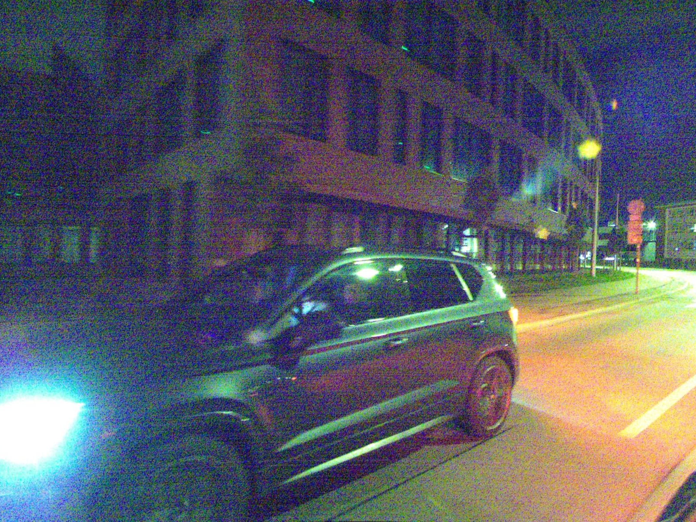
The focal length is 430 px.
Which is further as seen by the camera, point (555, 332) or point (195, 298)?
point (555, 332)

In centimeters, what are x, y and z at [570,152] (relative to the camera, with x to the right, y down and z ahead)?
(1728, -808, 3291)

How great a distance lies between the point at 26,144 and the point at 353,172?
44352 millimetres

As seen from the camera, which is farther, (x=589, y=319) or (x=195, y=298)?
(x=589, y=319)

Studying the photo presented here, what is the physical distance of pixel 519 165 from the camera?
84.2ft

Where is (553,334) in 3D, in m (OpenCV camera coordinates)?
(4.14, 1.41, 8.57)

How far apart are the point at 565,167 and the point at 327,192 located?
22924mm

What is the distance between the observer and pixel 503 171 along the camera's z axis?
77.6 feet

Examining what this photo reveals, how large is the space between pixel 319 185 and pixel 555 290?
409 inches

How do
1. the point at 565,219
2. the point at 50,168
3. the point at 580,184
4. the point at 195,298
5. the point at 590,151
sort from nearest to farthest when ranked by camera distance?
the point at 195,298 < the point at 565,219 < the point at 580,184 < the point at 590,151 < the point at 50,168

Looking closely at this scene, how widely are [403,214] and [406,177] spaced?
3.24 meters

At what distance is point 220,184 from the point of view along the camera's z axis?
14.2 m

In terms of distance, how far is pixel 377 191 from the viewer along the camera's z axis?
1637 cm

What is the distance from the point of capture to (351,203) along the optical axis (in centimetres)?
1804

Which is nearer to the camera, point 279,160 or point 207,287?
point 207,287

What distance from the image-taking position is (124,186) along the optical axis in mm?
22341

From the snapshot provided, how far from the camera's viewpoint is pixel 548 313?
10405 millimetres

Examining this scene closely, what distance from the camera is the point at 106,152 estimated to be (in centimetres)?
2617

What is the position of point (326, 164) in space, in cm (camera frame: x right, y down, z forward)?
(-74, -317, 1472)

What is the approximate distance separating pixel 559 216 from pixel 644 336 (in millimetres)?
24496

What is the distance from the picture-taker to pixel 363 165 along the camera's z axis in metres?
15.8

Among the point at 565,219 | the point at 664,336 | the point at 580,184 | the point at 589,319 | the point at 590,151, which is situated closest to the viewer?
the point at 664,336

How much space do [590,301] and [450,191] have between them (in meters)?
8.20
